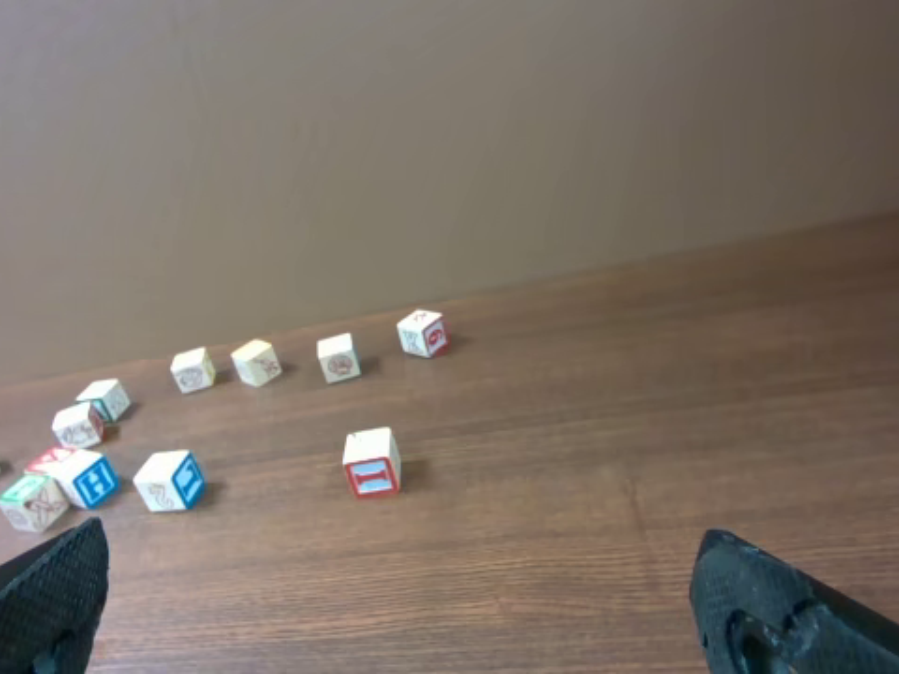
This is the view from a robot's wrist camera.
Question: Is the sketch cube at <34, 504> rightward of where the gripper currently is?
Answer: no

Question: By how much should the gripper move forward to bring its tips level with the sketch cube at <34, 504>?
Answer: That'd be 10.6 inches.

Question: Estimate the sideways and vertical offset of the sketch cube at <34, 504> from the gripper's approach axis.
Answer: Go 10.4 inches to the left and 8.6 inches down.

